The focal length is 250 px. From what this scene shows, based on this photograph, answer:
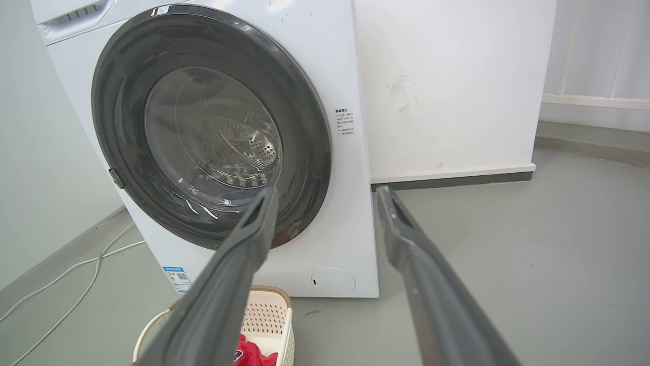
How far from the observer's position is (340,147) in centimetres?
46.5

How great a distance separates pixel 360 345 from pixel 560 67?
158.2cm

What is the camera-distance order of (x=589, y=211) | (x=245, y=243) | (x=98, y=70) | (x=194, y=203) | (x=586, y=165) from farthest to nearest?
(x=586, y=165) > (x=589, y=211) > (x=194, y=203) > (x=98, y=70) > (x=245, y=243)

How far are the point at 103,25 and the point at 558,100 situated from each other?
183.0 cm

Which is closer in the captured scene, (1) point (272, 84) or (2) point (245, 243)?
(2) point (245, 243)

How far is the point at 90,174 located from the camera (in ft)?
3.85

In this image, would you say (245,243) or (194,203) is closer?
(245,243)

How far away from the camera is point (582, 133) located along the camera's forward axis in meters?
1.21

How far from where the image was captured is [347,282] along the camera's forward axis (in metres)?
0.64

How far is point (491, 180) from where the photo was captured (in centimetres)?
107.0

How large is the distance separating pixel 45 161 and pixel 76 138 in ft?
0.55

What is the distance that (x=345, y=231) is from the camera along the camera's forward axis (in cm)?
55.6

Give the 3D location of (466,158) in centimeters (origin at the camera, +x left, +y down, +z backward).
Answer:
(-60.3, -8.8, -104.6)

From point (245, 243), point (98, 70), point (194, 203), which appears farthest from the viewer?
point (194, 203)

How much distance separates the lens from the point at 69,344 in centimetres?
69.0

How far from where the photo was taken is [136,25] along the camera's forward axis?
1.217ft

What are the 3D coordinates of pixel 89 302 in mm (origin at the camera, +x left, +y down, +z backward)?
(818, 433, -836)

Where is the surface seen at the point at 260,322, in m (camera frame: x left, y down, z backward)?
(0.157, 0.356, -0.614)

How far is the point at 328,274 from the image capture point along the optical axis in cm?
62.8

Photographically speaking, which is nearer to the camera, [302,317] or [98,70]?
[98,70]

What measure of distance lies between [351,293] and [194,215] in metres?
0.43

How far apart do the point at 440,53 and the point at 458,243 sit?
665 millimetres

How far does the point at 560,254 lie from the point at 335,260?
665mm
